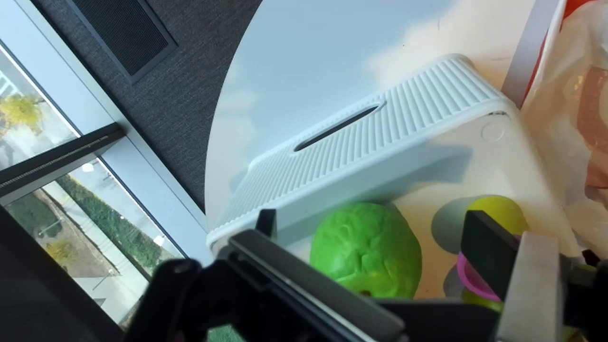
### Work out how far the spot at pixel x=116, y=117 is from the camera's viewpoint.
1344mm

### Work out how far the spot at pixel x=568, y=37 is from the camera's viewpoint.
308mm

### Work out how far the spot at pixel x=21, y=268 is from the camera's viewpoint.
818mm

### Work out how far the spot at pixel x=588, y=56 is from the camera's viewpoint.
312mm

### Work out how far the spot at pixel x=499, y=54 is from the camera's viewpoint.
347mm

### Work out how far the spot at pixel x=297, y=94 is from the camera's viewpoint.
406mm

